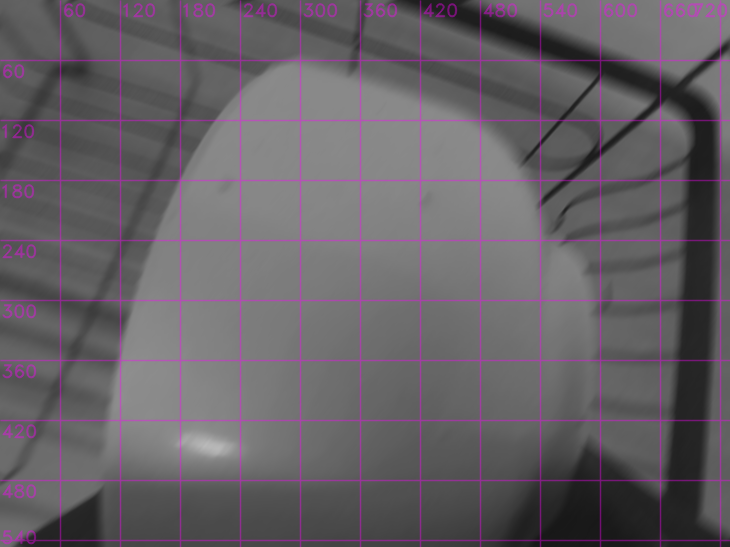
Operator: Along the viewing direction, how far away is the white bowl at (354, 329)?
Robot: 2.3 in
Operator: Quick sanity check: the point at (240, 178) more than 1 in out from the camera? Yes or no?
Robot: Yes
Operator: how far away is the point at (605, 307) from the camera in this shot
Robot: 14.2 in
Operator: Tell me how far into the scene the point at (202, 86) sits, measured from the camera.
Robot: 14.2 in
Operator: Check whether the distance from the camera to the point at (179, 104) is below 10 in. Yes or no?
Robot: No
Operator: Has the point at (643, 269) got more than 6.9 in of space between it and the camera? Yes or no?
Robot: Yes
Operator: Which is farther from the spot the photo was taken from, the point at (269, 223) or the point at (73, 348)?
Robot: The point at (73, 348)
